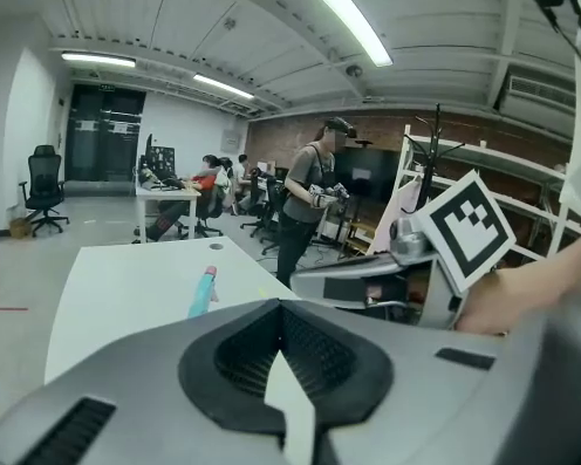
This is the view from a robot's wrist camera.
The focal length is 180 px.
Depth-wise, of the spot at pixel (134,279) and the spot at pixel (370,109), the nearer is the spot at pixel (134,279).
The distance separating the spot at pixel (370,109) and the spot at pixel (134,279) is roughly 3.631 m.
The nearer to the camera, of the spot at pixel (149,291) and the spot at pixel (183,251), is the spot at pixel (149,291).
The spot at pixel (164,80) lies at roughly 2.347 m from the camera.
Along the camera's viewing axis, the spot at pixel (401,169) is 1.861 m out.
